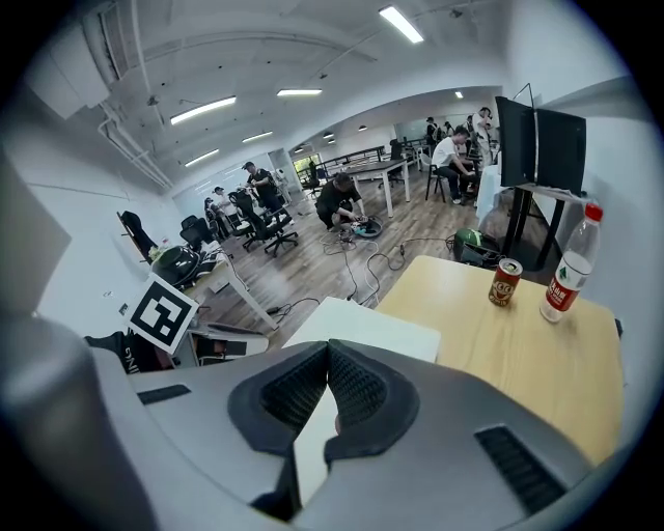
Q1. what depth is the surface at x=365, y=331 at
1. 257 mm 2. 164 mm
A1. 1

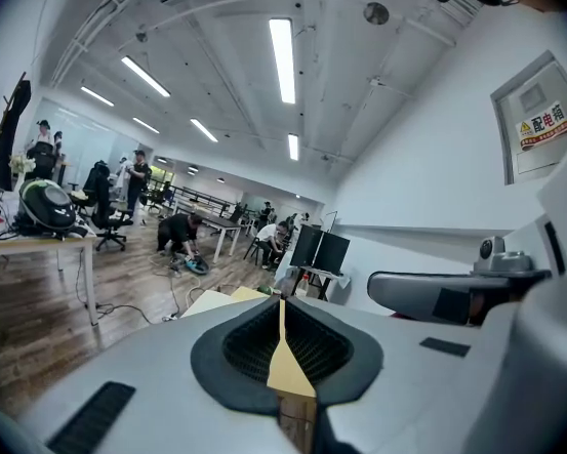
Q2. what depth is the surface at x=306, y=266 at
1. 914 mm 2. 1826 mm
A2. 2

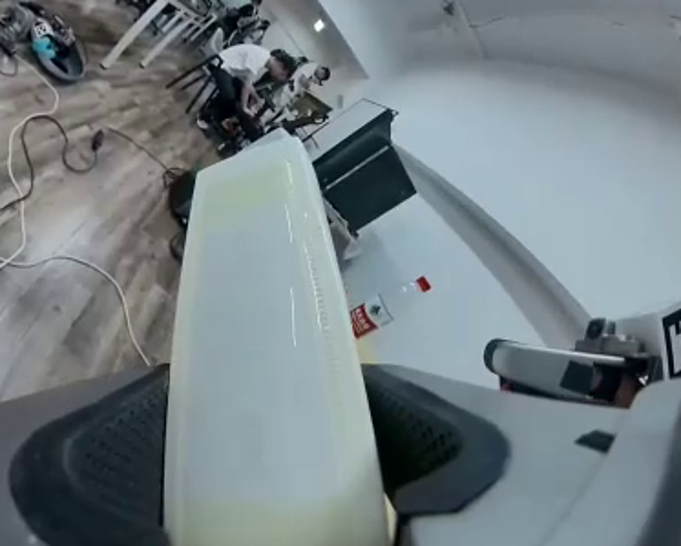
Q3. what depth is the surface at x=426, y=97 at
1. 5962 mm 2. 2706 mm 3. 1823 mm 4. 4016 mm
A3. 2

